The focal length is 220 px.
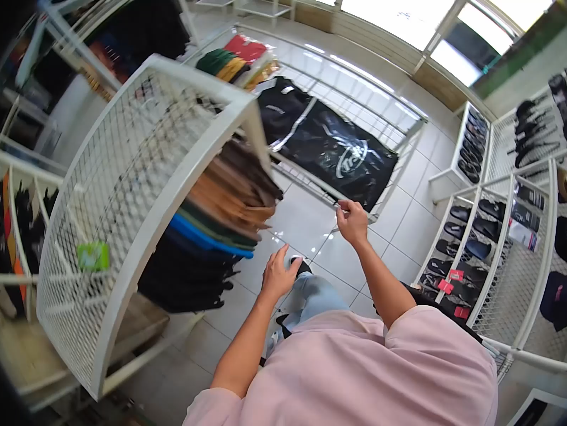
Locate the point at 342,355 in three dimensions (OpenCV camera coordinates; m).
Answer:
(0.090, 0.227, 0.285)

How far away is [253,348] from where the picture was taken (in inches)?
15.01

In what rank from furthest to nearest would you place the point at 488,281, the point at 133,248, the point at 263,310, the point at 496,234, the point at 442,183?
the point at 442,183, the point at 496,234, the point at 488,281, the point at 263,310, the point at 133,248

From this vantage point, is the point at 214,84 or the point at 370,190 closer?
the point at 214,84

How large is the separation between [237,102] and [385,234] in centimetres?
135.9

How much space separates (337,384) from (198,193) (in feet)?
1.744

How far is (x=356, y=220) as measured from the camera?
1.830ft

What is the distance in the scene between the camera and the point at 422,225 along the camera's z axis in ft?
4.478

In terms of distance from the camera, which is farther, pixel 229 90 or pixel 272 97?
pixel 272 97

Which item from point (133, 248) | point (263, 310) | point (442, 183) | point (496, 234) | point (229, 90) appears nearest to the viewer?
point (133, 248)

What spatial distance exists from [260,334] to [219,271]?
415 mm

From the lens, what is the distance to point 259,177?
669 millimetres

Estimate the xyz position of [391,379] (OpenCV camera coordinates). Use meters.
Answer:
(0.124, 0.201, 0.180)

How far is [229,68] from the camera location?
0.849 m

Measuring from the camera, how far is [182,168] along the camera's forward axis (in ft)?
1.161

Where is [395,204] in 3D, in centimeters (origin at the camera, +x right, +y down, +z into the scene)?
(80.0, -6.0, 142.1)

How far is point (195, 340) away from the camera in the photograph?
48.58 inches

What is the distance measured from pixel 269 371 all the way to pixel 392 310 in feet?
0.912

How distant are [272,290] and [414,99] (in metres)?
2.123

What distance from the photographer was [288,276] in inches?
19.99

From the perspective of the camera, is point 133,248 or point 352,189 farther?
point 352,189

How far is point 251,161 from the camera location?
632 millimetres

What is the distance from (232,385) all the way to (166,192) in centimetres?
37.8
